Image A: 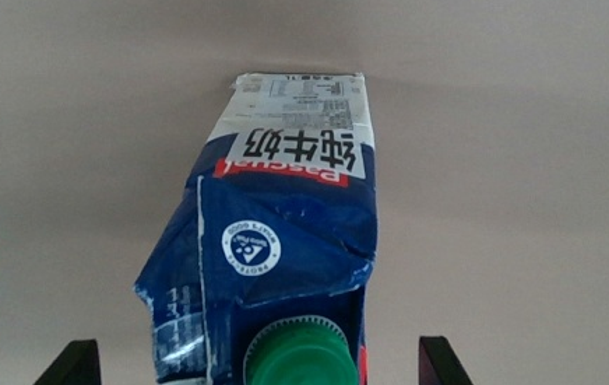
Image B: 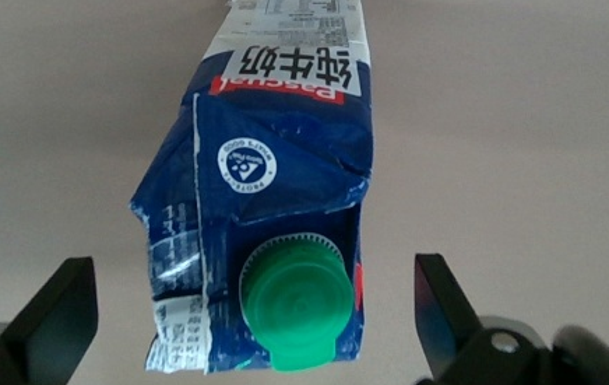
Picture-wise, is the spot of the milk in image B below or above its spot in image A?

Above

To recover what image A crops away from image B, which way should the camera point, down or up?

Down

